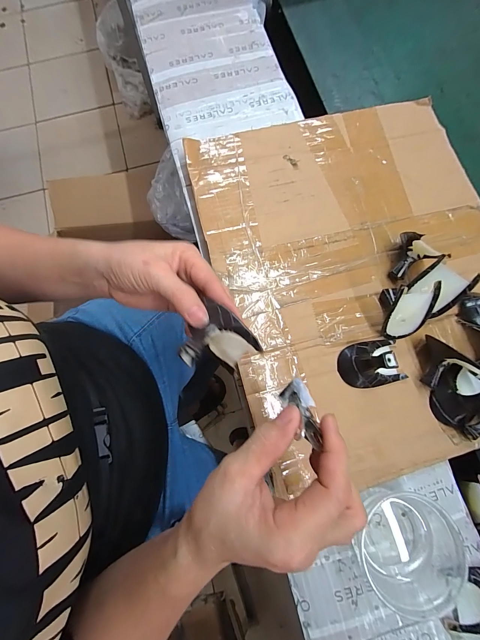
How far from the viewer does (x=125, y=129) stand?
61.37 inches

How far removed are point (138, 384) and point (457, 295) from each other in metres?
0.396

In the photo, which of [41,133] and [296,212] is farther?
[41,133]

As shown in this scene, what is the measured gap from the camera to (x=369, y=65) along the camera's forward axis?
46.5cm

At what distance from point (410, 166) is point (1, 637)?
23.00 inches

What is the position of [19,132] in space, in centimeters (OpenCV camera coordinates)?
(-119.7, -101.5, 156.7)

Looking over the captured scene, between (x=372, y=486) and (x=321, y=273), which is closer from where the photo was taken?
(x=372, y=486)

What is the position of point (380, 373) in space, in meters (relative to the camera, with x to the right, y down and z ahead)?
(0.155, 0.059, 0.318)

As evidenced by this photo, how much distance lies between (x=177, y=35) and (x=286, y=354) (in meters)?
0.542

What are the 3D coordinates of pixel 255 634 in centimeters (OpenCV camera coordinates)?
(5.0, 103.0, 94.4)

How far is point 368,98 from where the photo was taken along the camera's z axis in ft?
1.453

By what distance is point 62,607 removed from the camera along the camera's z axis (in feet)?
0.616

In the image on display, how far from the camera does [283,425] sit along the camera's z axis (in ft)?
0.625

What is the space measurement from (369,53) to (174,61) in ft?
1.031

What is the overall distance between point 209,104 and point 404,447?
0.516 metres

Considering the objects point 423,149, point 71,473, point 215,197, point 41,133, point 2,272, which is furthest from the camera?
point 41,133

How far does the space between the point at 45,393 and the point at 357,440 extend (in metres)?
0.292

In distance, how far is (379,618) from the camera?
0.910 feet

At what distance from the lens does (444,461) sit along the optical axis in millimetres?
305

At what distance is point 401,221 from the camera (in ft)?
1.252

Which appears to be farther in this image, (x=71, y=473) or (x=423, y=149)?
(x=423, y=149)

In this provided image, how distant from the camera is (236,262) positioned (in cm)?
34.5

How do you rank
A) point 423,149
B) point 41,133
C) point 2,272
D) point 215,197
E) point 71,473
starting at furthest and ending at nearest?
point 41,133, point 423,149, point 215,197, point 2,272, point 71,473
